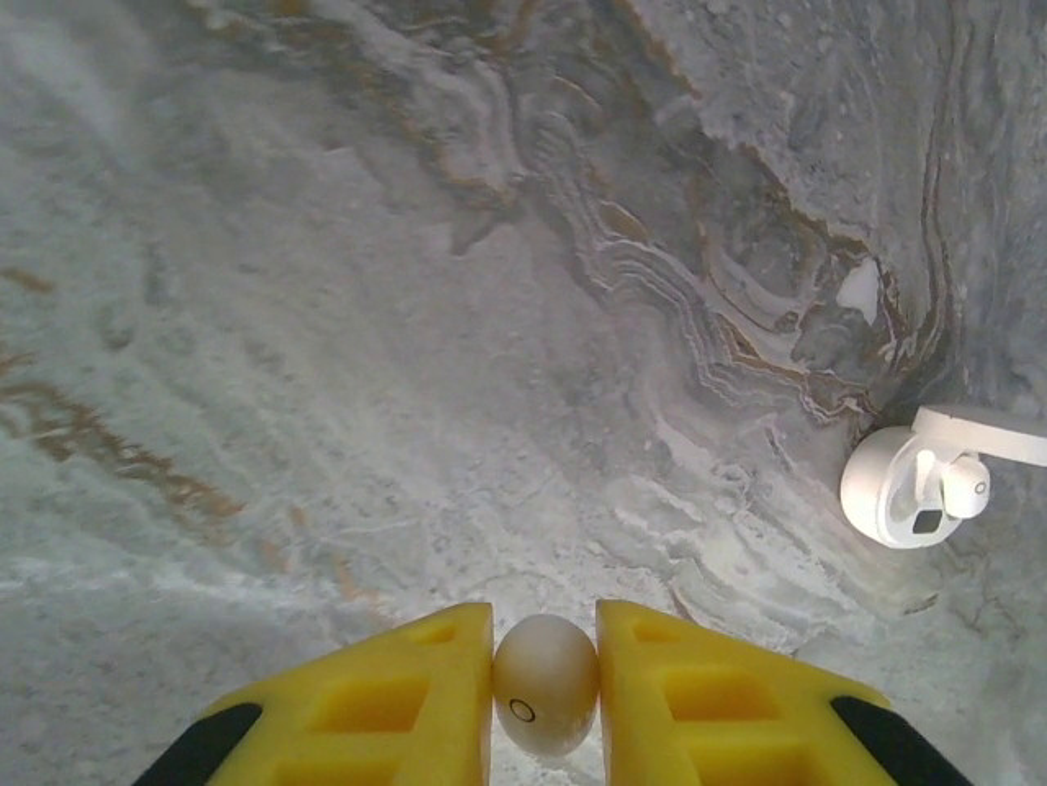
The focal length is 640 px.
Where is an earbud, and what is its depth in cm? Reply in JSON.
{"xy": [966, 478], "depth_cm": 20.9}
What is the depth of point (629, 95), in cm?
14.4
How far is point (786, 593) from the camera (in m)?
0.216
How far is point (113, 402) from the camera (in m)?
0.109
